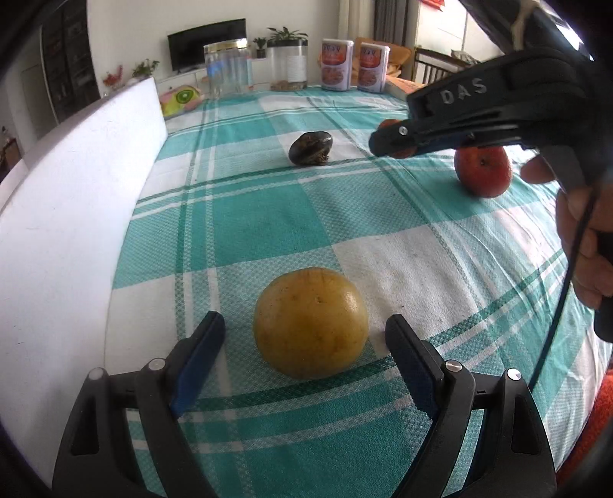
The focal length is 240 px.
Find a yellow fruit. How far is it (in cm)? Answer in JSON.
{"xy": [310, 323], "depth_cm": 7.6}
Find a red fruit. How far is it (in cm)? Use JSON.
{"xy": [483, 172], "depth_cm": 16.3}
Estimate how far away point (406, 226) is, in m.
0.159
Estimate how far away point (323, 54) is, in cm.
34.5
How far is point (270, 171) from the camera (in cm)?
19.9
